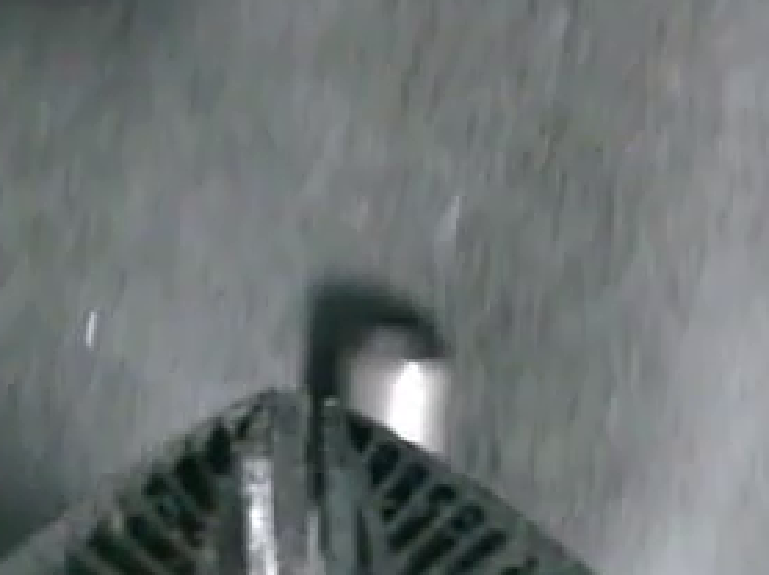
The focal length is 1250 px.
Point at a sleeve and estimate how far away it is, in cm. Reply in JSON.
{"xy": [394, 388], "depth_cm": 19.7}
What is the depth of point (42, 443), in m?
0.20
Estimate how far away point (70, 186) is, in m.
0.19
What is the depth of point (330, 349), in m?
0.20
